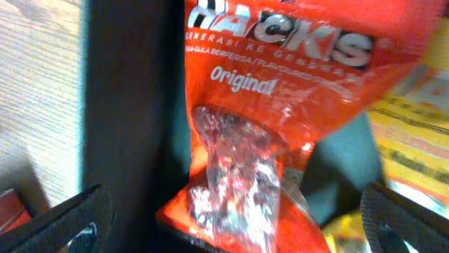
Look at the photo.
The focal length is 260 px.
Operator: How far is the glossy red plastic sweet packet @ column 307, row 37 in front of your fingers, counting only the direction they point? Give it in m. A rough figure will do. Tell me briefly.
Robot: 0.07 meters forward.
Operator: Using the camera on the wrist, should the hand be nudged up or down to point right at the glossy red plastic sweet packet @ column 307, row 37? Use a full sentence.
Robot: Head up to aim at the glossy red plastic sweet packet @ column 307, row 37.
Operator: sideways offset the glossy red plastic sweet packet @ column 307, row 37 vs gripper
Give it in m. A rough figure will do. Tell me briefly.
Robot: 0.04 meters to the right.
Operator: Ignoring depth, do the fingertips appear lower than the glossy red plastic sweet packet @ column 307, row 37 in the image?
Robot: Yes.
